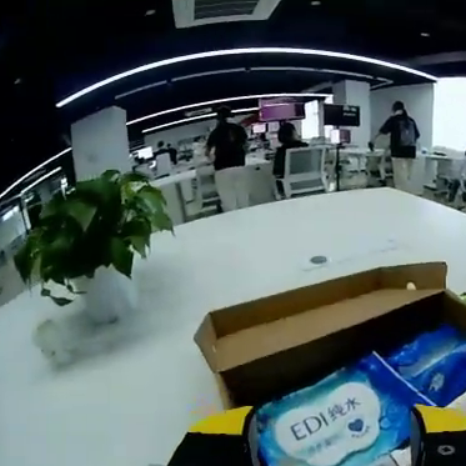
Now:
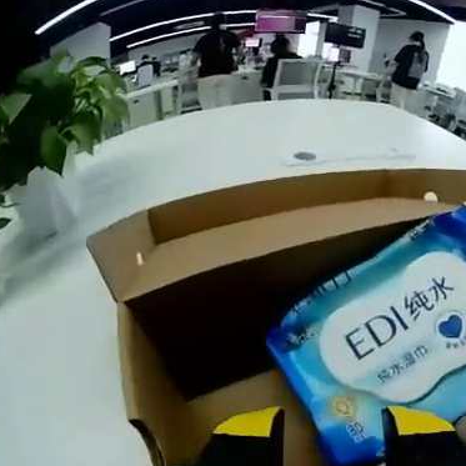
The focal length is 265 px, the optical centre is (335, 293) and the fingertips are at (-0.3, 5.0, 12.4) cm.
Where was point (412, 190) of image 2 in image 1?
[398, 282]
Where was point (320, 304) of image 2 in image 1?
[340, 376]
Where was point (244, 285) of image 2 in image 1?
[289, 364]
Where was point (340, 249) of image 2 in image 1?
[345, 338]
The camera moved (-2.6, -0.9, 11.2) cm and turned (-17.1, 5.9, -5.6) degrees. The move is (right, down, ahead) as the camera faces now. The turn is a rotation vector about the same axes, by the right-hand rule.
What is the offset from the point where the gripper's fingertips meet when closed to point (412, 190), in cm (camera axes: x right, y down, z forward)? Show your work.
Same point in image 1: (398, 282)
Lens distortion: too large to triangulate
Estimated depth ≈ 29.6 cm
Right of the camera ≈ 9.4 cm
Down from the camera ≈ -12.6 cm
Offset = (right, down, depth) − fingertips = (9.4, -12.6, 29.6) − (-0.3, 5.0, 12.4) = (9.7, -17.6, 17.2) cm
Would the fingertips close on that exact spot? no
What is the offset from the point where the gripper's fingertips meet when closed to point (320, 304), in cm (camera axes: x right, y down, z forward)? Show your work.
Same point in image 1: (340, 376)
Lens distortion: too large to triangulate
Estimated depth ≈ 15.9 cm
Right of the camera = (x − centre x) × depth / focal length = (320 − 335) × 15.9 / 265 = -0.9 cm
Down from the camera = (y − centre y) × depth / focal length = (304 − 293) × 15.9 / 265 = 0.7 cm
Offset = (right, down, depth) − fingertips = (-0.9, 0.7, 15.9) − (-0.3, 5.0, 12.4) = (-0.6, -4.3, 3.5) cm
Would the fingertips close on that exact spot? no
